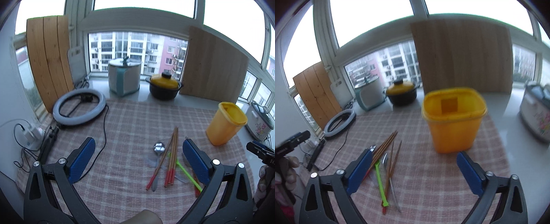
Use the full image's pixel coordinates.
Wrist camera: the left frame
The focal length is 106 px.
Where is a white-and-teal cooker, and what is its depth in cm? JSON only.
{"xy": [124, 77], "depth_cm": 44.8}
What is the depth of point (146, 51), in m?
0.595
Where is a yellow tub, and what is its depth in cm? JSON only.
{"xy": [225, 127], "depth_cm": 26.1}
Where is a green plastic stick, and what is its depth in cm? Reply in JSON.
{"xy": [186, 173], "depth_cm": 23.9}
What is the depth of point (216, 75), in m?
0.503
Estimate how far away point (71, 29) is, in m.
0.391
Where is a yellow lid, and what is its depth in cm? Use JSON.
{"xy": [163, 86], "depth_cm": 47.3}
